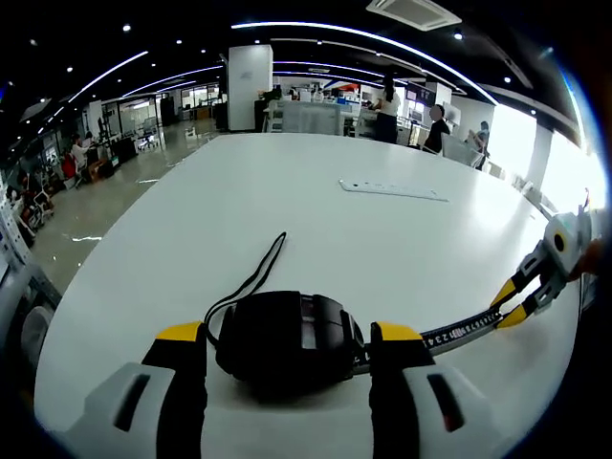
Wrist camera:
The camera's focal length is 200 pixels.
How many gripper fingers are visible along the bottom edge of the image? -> There are two gripper fingers along the bottom edge.
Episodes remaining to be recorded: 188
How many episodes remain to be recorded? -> 188 episodes
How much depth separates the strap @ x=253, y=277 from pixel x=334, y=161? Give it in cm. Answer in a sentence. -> Pixel x=334, y=161 is more remote from the camera than the strap @ x=253, y=277 by 34.0 cm.
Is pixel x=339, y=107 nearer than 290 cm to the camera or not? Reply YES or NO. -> YES
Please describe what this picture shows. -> A gripper is positioned at a black tape measure on a white table while a second gripper at the right holds the extended blade, with people in an office-like space in the background.
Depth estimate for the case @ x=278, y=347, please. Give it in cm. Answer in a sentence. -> The camera sees the case @ x=278, y=347 at a depth of 8.0 cm.
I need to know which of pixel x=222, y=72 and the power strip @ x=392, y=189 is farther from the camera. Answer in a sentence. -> As for pixel x=222, y=72 and the power strip @ x=392, y=189, the farther away is pixel x=222, y=72.
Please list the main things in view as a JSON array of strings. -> ["black tape measure", "wrist strap", "white table", "long white strip", "gripper fingers", "second gripper", "people", "ceiling lights"]
